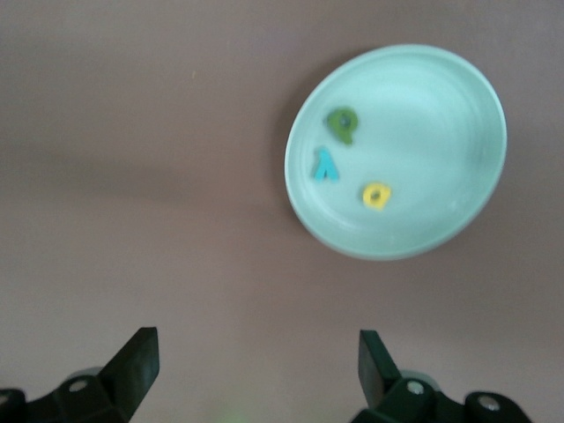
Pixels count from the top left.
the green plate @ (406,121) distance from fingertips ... 24 cm
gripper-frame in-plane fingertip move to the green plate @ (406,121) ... right: 13 cm / up: 13 cm
